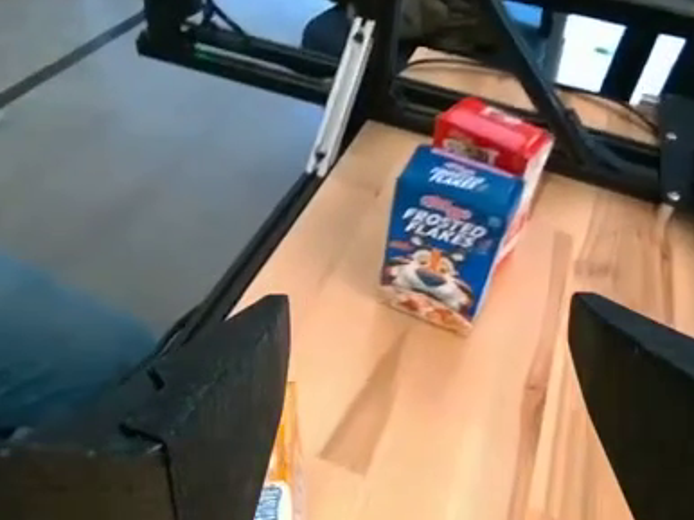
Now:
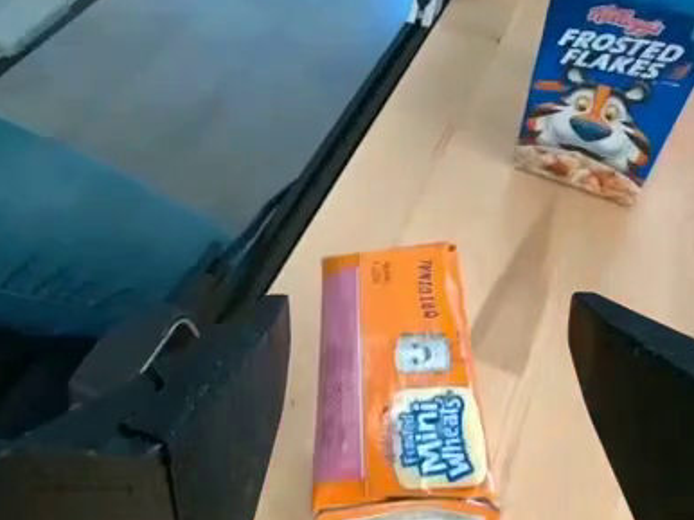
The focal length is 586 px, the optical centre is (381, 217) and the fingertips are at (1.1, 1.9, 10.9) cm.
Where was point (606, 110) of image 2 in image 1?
[440, 266]
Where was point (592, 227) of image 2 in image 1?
[433, 353]
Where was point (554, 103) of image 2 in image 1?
[404, 257]
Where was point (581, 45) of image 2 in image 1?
[418, 220]
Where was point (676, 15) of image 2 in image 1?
[479, 207]
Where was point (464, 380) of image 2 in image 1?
[284, 479]
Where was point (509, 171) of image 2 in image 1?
[374, 305]
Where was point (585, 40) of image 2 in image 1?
[420, 217]
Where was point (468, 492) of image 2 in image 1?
out of view
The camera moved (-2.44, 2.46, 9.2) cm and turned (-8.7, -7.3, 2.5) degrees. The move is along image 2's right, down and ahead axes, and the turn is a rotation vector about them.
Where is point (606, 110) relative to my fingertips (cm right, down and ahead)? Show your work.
In image 1: (440, 266)
Lens distortion: small
Corrected for the turn = (440, 266) rotated by (8.7, 7.3, -2.5) degrees = (517, 173)
Shift in x = 517 − 606 = -89 px
Pixels from centre = 517 − 381 = 136 px
Depth = (focal length × move right − pixels from centre × move ahead) ÷ shift = (586 × (-2.44) − 136 × 9.2) ÷ (-89) = (-1429.84 − 1251.2) ÷ (-89) = -2681.04 ÷ (-89) = 30.1 cm
Right of the camera = (x − centre x) × depth ÷ focal length = (606 − 381) × 30.1 ÷ 586 = 11.6 cm
Down from the camera = (y − centre y) × depth ÷ focal length = (110 − 217) × 30.1 ÷ 586 = -5.5 cm
From the fingertips = (right, down, depth) − fingertips = (11.6, -5.5, 30.1) − (1.1, 1.9, 10.9) = (10.5, -7.4, 19.2) cm
Is that point where the fingertips would close? no
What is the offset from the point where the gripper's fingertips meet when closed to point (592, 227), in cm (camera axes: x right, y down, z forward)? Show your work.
In image 1: (433, 353)
Lens distortion: small
Corrected for the turn = (433, 353) rotated by (8.7, 7.3, -2.5) degrees = (512, 259)
Shift in x = 512 − 592 = -80 px
Pixels from centre = 512 − 381 = 131 px
Depth = (focal length × move right − pixels from centre × move ahead) ÷ shift = (586 × (-2.44) − 131 × 9.2) ÷ (-80) = (-1429.84 − 1205.2) ÷ (-80) = -2635.04 ÷ (-80) = 32.9 cm
Right of the camera = (x − centre x) × depth ÷ focal length = (592 − 381) × 32.9 ÷ 586 = 11.8 cm
Down from the camera = (y − centre y) × depth ÷ focal length = (227 − 217) × 32.9 ÷ 586 = 0.6 cm
From the fingertips = (right, down, depth) − fingertips = (11.8, 0.6, 32.9) − (1.1, 1.9, 10.9) = (10.7, -1.3, 22.0) cm
Is that point where the fingertips would close? no
